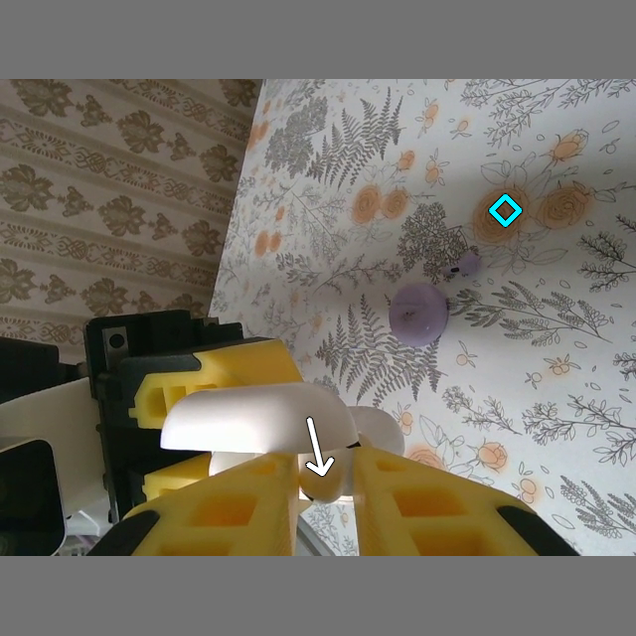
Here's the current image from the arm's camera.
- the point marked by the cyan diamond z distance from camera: 26.6 cm
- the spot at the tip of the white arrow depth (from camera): 9.3 cm
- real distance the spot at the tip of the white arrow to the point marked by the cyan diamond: 24.2 cm
